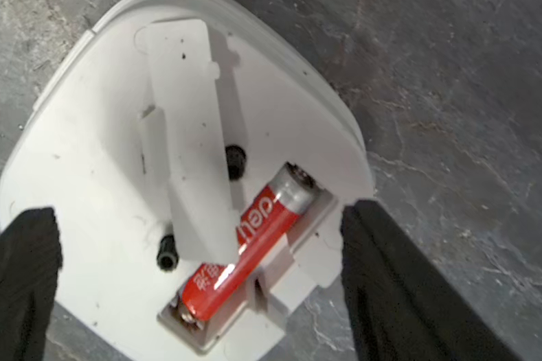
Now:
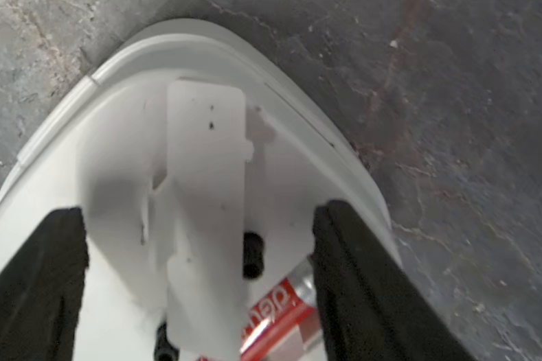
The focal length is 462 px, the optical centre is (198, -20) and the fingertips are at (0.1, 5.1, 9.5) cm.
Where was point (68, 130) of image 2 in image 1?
[69, 74]
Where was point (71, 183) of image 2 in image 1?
[76, 121]
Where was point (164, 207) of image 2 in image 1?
[156, 133]
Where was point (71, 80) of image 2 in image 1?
[78, 46]
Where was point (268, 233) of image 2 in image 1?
[248, 145]
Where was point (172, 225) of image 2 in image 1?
[166, 149]
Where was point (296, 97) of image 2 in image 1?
[274, 40]
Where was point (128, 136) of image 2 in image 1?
[119, 75]
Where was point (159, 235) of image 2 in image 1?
[156, 160]
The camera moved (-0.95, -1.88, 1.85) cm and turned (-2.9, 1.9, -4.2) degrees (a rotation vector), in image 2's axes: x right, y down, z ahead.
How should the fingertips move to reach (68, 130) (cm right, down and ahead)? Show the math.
In image 1: (69, 74)
Lens distortion: small
With the camera's turn undone = (69, 74) rotated by (2.9, -1.9, 4.2) degrees = (48, 40)
Parallax in y = 40 - 130 = -90 px
Pixels from centre = 40 - (-20) = 60 px
Depth = (focal length * move down - pixels from centre * move ahead) / parallax = (462 * (-1.88) - 60 * 1.85) / (-90) = (-868.56 - 111) / (-90) = -979.56 / (-90) = 10.9 cm
Right of the camera ≈ -3.1 cm
Down from the camera ≈ 3.3 cm
Offset = (right, down, depth) - fingertips = (-3.1, 3.3, 10.9) - (0.1, 5.1, 9.5) = (-3.2, -1.8, 1.4) cm
If I closed now, would that point be between the fingertips? no
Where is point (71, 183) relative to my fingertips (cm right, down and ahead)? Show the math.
In image 1: (76, 121)
Lens distortion: small
With the camera's turn undone = (76, 121) rotated by (2.9, -1.9, 4.2) degrees = (52, 87)
Parallax in y = 87 - 183 = -96 px
Pixels from centre = 87 - (-20) = 107 px
Depth = (focal length * move down - pixels from centre * move ahead) / parallax = (462 * (-1.88) - 107 * 1.85) / (-96) = (-868.56 - 197.95) / (-96) = -1066.51 / (-96) = 11.1 cm
Right of the camera ≈ -3.0 cm
Down from the camera ≈ 4.6 cm
Offset = (right, down, depth) - fingertips = (-3.0, 4.6, 11.1) - (0.1, 5.1, 9.5) = (-3.1, -0.5, 1.6) cm
If I closed now, would that point be between the fingertips? no
